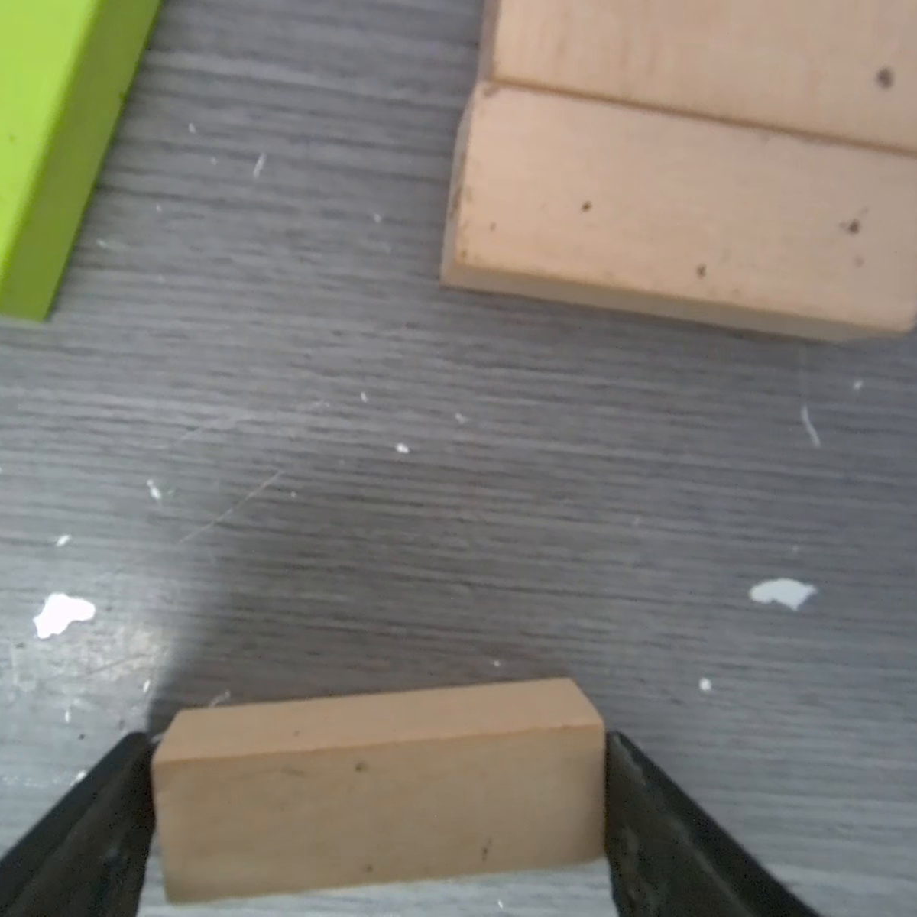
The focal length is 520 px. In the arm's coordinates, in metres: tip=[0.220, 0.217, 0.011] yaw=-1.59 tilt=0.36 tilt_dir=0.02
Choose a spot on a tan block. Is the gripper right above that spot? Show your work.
Tan block: pixel (452, 781)
Where the gripper would land: (384, 752)
Error right in the image: about 0.010 m
Error up in the image: about 0.004 m
Image right, in the arm's axes = (cos(yaw), sin(yaw)) = (cos(-1.59), sin(-1.59)) = (-0.019, -1.000)
Image up, in the arm's axes = (-sin(yaw), cos(yaw)) = (1.000, -0.019)
Move = error right * image right + error up * image up = 0.010 * (-0.019, -1.000) + 0.004 * (1.000, -0.019) = (0.004, -0.010) m
Goal = tip + move = (0.220, 0.217) + (0.004, -0.010) = (0.224, 0.207) m
Length of the move = sqrt(0.004^2 + (-0.010)^2) = 0.011 m
Lined up (within 0.02 m)? 0.011 < 0.02, so yes
